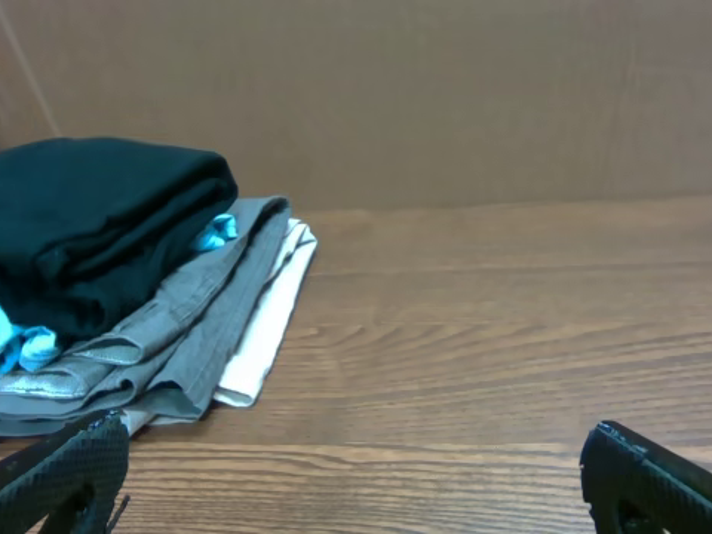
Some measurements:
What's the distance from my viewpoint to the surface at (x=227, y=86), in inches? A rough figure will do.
22 inches
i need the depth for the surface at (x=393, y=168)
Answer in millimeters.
591 millimeters
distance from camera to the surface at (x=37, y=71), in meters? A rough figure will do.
0.57 meters
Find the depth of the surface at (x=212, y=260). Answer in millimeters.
388 millimeters
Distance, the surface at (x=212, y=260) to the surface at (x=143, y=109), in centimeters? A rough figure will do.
30 centimeters
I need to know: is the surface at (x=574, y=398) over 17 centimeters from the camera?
yes
